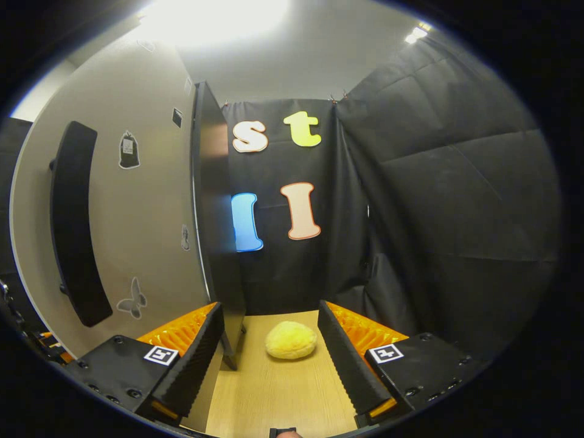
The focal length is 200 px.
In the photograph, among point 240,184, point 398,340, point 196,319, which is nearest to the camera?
point 398,340

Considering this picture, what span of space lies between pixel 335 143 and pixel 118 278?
1.15 m

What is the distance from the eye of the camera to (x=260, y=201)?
92.7cm

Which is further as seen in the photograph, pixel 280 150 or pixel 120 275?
pixel 280 150

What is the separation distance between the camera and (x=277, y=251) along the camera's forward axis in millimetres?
920

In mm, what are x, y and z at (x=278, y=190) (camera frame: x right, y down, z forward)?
(-66, -160, 949)

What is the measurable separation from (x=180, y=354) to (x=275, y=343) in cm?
51.2

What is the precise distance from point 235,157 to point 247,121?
294 millimetres

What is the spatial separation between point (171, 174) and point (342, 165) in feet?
3.04

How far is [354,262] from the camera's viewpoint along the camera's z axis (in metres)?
0.94

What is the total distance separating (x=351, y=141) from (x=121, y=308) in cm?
114.3

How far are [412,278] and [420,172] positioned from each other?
1.467 feet

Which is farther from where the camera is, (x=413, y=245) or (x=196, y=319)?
(x=413, y=245)

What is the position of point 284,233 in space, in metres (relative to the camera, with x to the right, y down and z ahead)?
(-0.036, 0.082, 0.934)

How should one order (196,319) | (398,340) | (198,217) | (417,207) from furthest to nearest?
(417,207) > (198,217) > (196,319) > (398,340)

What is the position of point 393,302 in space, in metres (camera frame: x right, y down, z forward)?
(0.484, 0.430, 0.733)

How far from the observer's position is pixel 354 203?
951 mm

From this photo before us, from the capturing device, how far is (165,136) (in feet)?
0.73

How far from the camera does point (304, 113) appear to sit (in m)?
1.02

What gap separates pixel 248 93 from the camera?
1.02m

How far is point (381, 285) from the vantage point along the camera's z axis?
82.3cm

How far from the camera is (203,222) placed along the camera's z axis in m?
0.34

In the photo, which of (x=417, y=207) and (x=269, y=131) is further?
(x=269, y=131)
